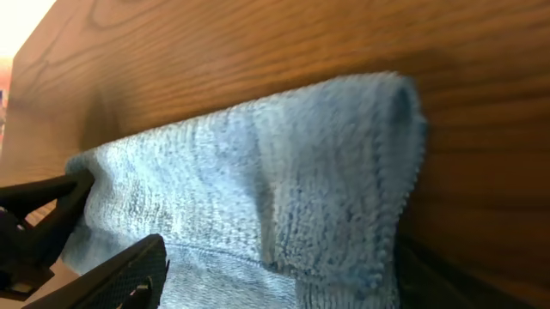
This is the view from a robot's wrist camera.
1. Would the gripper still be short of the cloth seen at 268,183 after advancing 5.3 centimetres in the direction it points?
no
